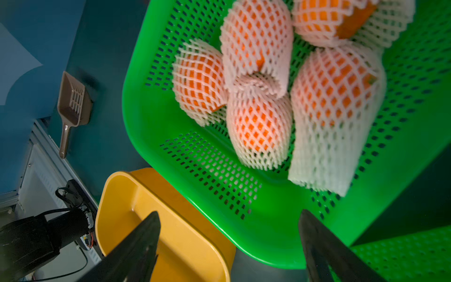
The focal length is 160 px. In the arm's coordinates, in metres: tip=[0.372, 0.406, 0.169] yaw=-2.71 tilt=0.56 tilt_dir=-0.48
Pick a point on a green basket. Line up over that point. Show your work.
Green basket: at (252, 204)
Going straight down, the gripper lands at: (260, 169)
Offset right in the picture ≈ -0.002 m
Offset up in the picture ≈ -0.026 m
Picture right, in the arm's axes = (cos(yaw), sin(yaw)) = (cos(-2.71), sin(-2.71)) = (-0.908, -0.418)
Picture up, in the arm's axes = (-sin(yaw), cos(yaw)) = (0.418, -0.908)
Move = offset right · picture right + offset up · picture up = -0.002 · (-0.908, -0.418) + (-0.026) · (0.418, -0.908) = (-0.009, 0.024) m
Goal = tip + move = (0.372, 0.406) + (-0.009, 0.024) = (0.363, 0.430) m
Length of the move = √((-0.009)² + 0.024²) = 0.026 m
Lined up before the move (within 0.02 m)? 0.026 ≥ 0.02, so no
